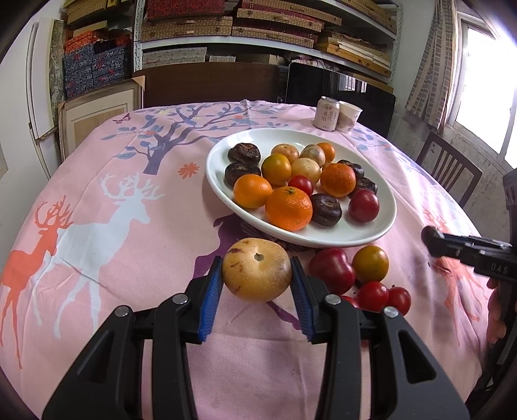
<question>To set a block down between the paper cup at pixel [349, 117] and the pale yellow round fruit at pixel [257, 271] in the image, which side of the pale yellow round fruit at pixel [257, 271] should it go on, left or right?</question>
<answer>right</answer>
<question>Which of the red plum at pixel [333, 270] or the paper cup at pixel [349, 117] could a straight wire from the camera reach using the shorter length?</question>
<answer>the red plum</answer>
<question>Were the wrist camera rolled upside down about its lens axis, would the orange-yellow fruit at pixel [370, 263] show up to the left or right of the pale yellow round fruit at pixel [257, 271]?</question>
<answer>left</answer>
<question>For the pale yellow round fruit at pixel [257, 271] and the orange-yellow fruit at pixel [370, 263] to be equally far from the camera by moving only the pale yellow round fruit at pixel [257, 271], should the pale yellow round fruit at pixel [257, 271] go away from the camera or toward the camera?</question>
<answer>away from the camera</answer>
